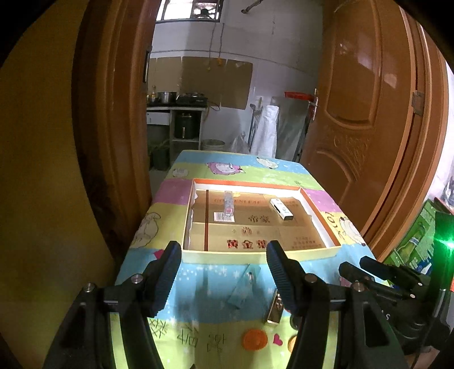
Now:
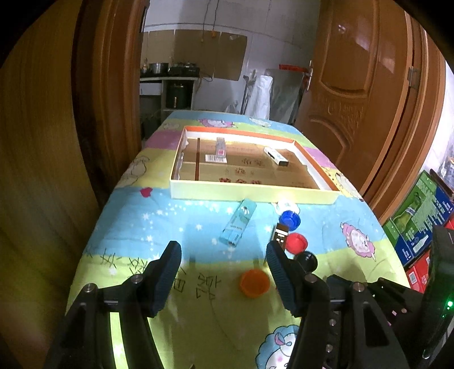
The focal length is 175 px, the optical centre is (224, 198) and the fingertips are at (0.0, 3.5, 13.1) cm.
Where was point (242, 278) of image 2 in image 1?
[244, 335]
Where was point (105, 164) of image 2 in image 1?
[117, 224]
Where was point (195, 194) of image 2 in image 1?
[205, 260]
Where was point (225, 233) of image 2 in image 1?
[231, 298]
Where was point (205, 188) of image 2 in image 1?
[214, 256]
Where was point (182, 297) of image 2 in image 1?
[196, 351]
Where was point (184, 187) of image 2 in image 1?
[195, 256]
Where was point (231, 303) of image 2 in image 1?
[235, 356]
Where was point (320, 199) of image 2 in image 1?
[321, 254]
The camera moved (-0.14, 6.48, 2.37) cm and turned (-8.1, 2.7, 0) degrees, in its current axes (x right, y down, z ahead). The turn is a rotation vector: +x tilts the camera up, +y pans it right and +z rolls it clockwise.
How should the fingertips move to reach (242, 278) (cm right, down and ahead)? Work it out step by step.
In image 1: (244, 335)
Lens distortion: too large to triangulate
Depth ≈ 16.1 cm
Right of the camera ≈ 1.7 cm
Down from the camera ≈ 8.0 cm
From the fingertips = (right, down, depth) − fingertips = (1.7, 8.0, 16.1) − (0.0, 3.5, 13.1) = (1.7, 4.5, 3.0) cm
Between the fingers? no
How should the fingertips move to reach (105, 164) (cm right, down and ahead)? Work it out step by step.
In image 1: (117, 224)
Lens distortion: too large to triangulate
Depth ≈ 22.9 cm
Right of the camera ≈ -19.3 cm
Down from the camera ≈ -5.5 cm
From the fingertips = (right, down, depth) − fingertips = (-19.3, -5.5, 22.9) − (0.0, 3.5, 13.1) = (-19.3, -9.0, 9.8) cm
Between the fingers? no
